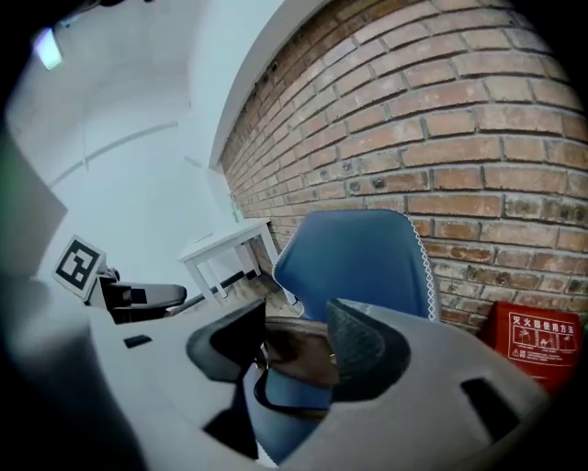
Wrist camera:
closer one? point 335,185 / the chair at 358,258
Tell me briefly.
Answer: The chair at 358,258 is the nearer one.
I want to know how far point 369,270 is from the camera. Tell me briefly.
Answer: 247mm.
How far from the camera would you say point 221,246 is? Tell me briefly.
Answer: That's 735mm.
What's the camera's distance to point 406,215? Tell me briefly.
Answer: Depth: 302mm.
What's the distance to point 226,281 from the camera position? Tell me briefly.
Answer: Roughly 1576mm.
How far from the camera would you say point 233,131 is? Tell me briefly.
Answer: It's 824mm away.
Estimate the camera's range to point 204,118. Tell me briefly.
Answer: Maybe 816mm.
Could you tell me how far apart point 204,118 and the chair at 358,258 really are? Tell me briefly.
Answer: 1428mm or so.
